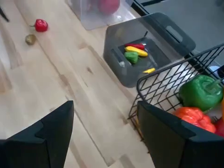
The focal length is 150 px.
1. what's the forward distance to the green pepper @ (200, 91) from the fingertips along the tool axis
No need to be exact. Reply in plain English.
Only counting the approach direction, the green pepper @ (200, 91) is forward of the fingertip plane by 186 mm.
2. Should you shift left or right to be lined up with the green pepper @ (200, 91)? Reply in plain English.
Relative to the gripper, the green pepper @ (200, 91) is on the right.
